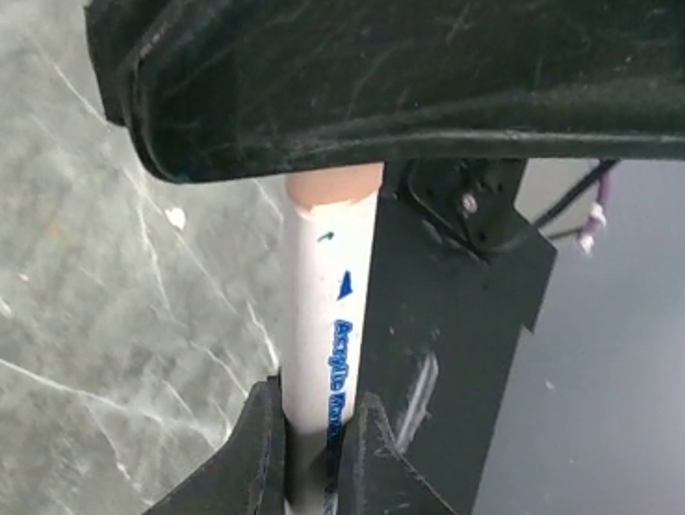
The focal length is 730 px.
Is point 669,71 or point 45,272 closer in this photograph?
point 669,71

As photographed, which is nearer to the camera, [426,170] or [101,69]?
[101,69]

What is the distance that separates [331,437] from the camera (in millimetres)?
116

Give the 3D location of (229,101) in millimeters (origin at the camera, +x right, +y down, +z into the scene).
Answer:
(-10, -14, 67)

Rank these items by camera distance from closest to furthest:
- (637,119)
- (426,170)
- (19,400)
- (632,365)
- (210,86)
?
(210,86)
(637,119)
(19,400)
(426,170)
(632,365)

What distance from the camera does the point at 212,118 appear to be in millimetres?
68

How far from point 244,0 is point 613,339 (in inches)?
17.29

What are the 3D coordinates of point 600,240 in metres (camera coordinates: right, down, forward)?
(0.172, -0.011, 0.484)

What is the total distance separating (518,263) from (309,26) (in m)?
0.377

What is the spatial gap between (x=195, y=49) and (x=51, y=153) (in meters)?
0.256

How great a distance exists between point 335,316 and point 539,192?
37.4 centimetres

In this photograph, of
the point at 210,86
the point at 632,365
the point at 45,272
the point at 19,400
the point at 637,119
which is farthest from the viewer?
the point at 632,365

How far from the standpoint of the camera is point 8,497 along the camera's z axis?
245mm

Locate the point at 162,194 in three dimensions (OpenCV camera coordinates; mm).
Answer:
(-78, -27, 319)

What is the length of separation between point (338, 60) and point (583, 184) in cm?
43.3

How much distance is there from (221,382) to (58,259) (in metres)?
0.081

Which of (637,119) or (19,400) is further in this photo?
(19,400)

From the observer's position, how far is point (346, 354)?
0.389ft

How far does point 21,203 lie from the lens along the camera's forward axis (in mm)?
284

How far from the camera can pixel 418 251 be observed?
0.386 metres

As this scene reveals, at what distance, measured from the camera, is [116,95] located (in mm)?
79

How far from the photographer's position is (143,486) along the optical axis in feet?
0.891

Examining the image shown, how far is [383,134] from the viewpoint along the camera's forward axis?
7.7cm
